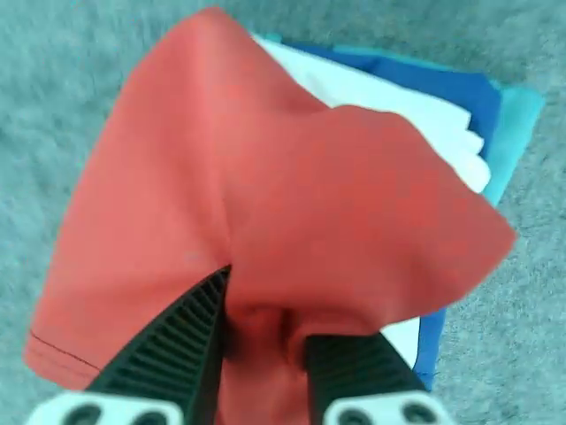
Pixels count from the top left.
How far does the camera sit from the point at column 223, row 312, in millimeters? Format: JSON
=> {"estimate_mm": 114}
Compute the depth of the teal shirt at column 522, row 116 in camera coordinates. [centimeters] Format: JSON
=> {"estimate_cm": 19.0}
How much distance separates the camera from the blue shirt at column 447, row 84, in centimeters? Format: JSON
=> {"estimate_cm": 18.4}
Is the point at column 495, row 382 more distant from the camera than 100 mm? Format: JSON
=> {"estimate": true}
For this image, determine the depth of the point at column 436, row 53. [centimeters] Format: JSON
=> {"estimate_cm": 21.5}
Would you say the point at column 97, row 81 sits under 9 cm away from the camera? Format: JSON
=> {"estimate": false}
